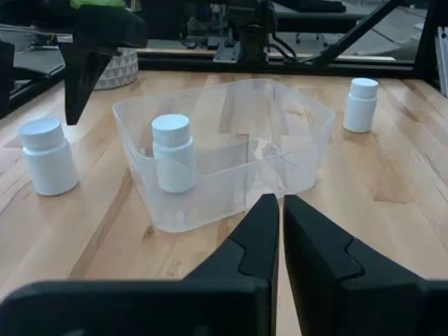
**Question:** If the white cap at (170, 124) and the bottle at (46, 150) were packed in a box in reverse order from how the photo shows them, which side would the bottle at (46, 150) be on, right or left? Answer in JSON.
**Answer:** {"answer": "right"}

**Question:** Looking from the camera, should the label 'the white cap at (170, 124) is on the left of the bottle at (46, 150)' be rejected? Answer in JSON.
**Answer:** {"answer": "yes"}

